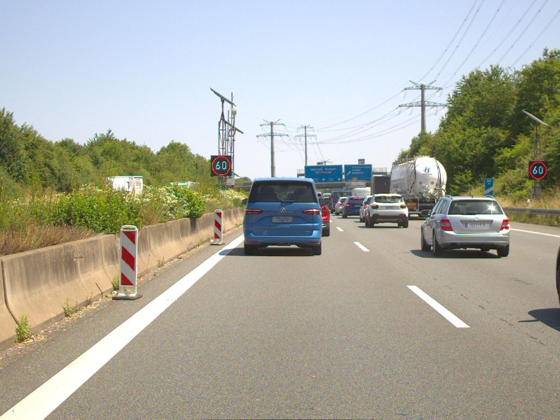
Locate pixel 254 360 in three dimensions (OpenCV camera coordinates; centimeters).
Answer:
(-23, 136, 1092)

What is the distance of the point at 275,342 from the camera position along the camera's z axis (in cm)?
1204

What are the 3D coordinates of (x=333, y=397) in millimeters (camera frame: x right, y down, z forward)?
(397, 1382, 8925)

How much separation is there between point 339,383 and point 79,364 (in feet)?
8.15

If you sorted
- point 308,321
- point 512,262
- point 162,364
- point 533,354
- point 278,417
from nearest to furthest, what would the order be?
point 278,417, point 162,364, point 533,354, point 308,321, point 512,262

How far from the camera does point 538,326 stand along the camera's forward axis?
13845 mm

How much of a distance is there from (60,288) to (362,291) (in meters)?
5.66

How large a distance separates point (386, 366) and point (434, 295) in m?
7.29

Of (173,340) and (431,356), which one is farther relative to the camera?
(173,340)

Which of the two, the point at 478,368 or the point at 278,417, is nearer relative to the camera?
the point at 278,417

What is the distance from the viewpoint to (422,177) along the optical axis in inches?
2801

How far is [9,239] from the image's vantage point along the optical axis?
1314 cm

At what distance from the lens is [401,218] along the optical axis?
53.2 metres

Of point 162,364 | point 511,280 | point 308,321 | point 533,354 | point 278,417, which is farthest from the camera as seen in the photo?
point 511,280

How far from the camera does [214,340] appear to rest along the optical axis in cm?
1224

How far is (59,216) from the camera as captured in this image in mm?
17438

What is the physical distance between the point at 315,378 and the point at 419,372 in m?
0.96

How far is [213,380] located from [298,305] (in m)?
6.29

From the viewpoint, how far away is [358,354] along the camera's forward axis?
37.0 ft

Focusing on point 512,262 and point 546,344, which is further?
point 512,262

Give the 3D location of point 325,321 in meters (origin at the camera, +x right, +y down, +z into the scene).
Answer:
(0.53, 1.30, 14.11)

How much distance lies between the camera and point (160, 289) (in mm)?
18427

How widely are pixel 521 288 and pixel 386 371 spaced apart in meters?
8.99
